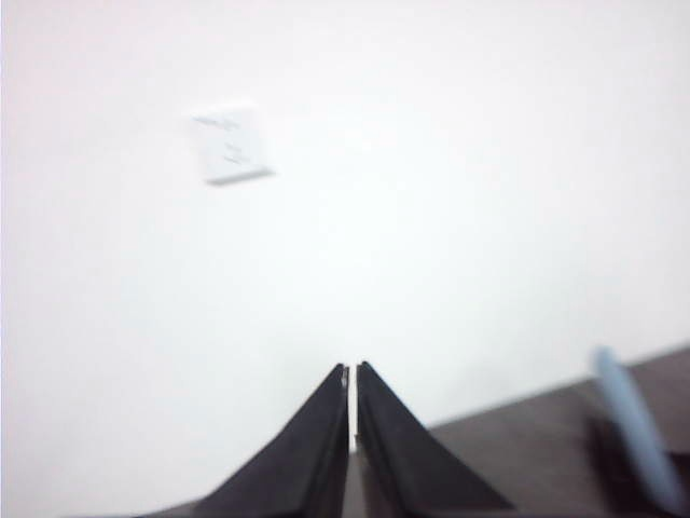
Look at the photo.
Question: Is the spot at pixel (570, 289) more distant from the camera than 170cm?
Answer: no

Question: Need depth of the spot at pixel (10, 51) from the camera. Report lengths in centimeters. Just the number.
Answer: 69.1

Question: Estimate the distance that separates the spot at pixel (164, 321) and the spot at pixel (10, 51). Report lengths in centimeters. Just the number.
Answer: 44.0

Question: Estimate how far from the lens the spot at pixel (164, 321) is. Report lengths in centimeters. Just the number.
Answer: 73.3

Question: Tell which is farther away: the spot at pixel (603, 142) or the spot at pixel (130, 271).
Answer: spot at pixel (603, 142)

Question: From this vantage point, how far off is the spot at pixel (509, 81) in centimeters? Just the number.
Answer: 85.2

